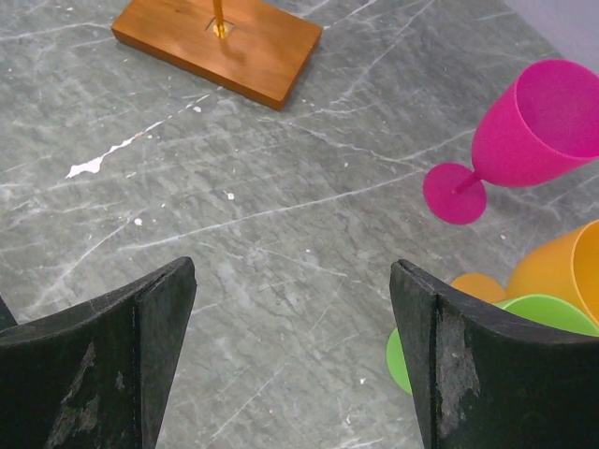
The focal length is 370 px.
Between point (353,388) and point (127,24), the one closer to the camera is point (353,388).
From where the picture was taken, point (565,26) is about 0.480 m away.
Relative to the camera, point (580,238) sits at a depth of 0.248 m.
In camera coordinates, point (59,86) has a depth of 0.400 m.
Between point (542,337) and point (490,191), the lens is nearest to point (542,337).
The distance separating point (490,191) and point (127,24) is roughly 0.455 m.
